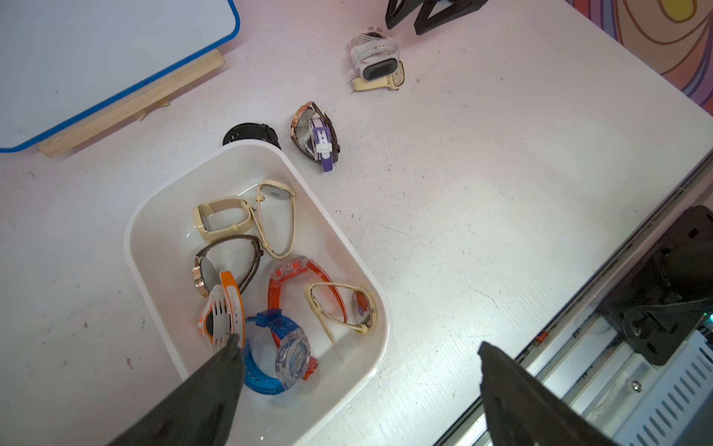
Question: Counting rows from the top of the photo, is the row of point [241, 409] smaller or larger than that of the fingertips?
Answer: larger

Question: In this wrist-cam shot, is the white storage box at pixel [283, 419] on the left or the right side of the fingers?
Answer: left

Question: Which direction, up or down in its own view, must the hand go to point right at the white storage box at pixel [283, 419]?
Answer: down

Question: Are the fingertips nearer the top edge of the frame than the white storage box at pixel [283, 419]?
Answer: yes

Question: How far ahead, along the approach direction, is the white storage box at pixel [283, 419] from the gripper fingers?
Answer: about 60 mm

